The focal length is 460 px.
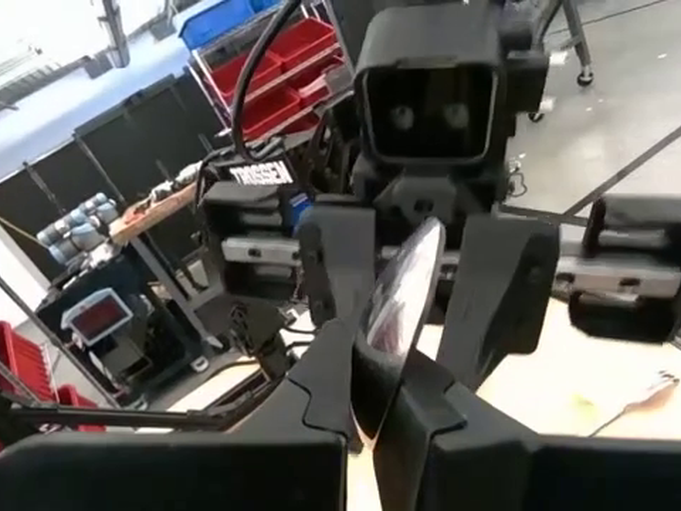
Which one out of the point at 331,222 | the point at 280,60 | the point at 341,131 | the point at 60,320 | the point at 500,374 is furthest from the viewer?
the point at 280,60

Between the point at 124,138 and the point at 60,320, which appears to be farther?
the point at 124,138

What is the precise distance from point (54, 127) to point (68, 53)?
61.3 cm

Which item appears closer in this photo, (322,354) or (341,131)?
(322,354)

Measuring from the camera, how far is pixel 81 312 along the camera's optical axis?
238.4 cm

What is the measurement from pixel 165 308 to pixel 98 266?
499 mm

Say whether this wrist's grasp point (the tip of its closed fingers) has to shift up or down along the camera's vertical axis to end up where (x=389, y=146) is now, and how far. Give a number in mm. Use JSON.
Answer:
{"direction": "up", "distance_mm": 61}

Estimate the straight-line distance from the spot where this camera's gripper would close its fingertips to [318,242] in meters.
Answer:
0.067

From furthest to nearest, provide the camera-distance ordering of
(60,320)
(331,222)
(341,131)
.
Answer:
(60,320) → (341,131) → (331,222)

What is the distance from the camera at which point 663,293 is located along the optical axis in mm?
164

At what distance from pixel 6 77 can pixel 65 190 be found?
1039 mm

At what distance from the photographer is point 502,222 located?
0.154m

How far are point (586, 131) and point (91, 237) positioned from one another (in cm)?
313.5

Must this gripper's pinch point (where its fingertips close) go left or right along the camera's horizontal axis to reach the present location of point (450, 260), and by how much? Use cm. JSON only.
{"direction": "right", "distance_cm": 3.8}

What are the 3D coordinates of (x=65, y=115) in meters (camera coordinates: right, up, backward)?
(-2.310, 1.176, -3.701)

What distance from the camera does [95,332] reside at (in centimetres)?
244.2

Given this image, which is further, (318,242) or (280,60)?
(280,60)

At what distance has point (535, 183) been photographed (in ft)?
9.262

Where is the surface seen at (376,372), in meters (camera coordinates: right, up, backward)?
(0.006, -0.021, -0.084)

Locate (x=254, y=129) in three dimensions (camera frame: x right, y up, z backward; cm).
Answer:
(-65.6, 95.3, -345.1)

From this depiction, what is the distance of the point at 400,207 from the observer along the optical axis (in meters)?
0.179

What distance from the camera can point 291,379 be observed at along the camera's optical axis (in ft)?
0.241

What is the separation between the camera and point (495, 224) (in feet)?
0.508

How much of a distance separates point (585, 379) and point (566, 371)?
24 mm

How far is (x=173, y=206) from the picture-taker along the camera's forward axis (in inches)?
100.33

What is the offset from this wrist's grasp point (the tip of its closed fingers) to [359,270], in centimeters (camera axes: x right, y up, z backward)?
(0.3, 1.4, -5.6)

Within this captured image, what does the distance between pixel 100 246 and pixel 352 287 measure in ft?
8.830
